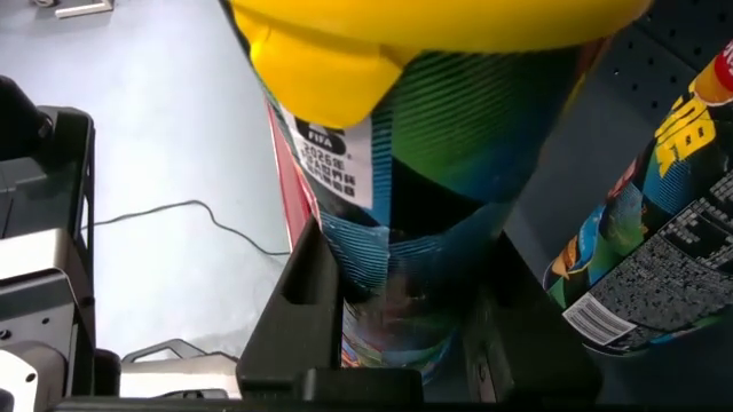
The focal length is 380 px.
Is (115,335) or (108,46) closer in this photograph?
(115,335)

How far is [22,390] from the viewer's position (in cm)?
33.0

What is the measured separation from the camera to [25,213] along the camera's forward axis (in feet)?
1.354

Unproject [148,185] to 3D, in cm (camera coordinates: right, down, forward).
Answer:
(-82.4, -8.5, 144.5)

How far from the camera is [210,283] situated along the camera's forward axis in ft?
3.960

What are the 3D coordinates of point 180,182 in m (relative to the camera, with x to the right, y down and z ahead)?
(-0.700, -0.098, 1.443)

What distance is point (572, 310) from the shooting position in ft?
0.689

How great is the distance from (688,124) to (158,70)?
2124 mm

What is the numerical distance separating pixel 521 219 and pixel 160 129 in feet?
5.535

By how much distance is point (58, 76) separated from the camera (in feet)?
6.145

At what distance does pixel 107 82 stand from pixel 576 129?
6.962 feet

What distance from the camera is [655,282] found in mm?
154

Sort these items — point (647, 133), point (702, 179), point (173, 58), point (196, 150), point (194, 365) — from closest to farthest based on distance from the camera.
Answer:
1. point (702, 179)
2. point (647, 133)
3. point (194, 365)
4. point (196, 150)
5. point (173, 58)

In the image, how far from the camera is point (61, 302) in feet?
1.259

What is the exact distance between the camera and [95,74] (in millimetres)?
1855

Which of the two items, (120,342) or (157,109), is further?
(157,109)

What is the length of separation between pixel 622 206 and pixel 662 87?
0.695 ft

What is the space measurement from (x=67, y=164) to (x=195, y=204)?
956 millimetres

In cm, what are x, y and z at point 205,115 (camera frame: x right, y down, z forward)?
(-68.4, -40.2, 163.0)

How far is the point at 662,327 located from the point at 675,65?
8.87 inches

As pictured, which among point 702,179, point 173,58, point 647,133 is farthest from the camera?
point 173,58

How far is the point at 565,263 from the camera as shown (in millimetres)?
215

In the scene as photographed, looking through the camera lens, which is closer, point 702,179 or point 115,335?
point 702,179
